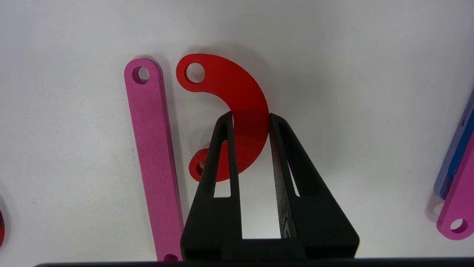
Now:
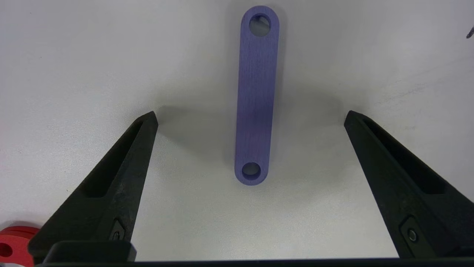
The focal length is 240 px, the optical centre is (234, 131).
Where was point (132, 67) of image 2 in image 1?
out of view
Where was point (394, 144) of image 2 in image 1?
on the gripper
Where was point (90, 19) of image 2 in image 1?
out of view
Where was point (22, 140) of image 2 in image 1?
out of view
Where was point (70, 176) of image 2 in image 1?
out of view
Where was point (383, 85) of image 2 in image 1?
out of view
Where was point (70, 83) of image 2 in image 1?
out of view
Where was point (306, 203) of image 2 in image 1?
out of view
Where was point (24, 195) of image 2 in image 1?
out of view
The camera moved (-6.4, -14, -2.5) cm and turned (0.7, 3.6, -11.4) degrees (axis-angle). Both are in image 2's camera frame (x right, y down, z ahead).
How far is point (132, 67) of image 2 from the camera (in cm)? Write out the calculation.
Match in image 1: out of view, so can't triangulate
Depth ≈ 12.4 cm
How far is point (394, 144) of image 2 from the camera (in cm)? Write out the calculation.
Match in image 1: it moves with the camera, so can't triangulate
Depth ≈ 9.2 cm
